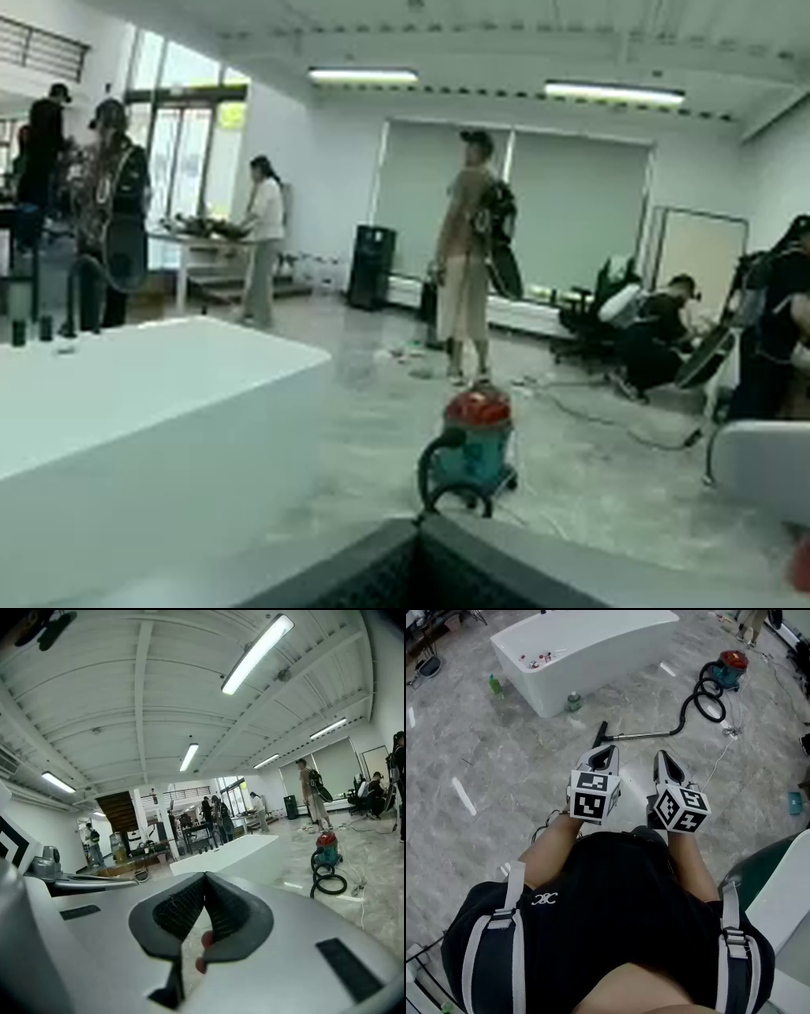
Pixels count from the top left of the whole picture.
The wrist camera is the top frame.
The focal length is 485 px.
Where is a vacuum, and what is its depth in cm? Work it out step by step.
Location: (471, 445)
Edge pixels: (425, 448), (508, 448)
Size in pixels = 508 − 425 = 83 px
Real size ≈ 37.3 cm
Depth = focal length × real size ÷ size in pixels = 485 × 37.3 ÷ 83 = 218.0 cm
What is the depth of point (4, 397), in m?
1.024
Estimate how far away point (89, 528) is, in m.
0.928
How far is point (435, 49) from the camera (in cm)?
422.3
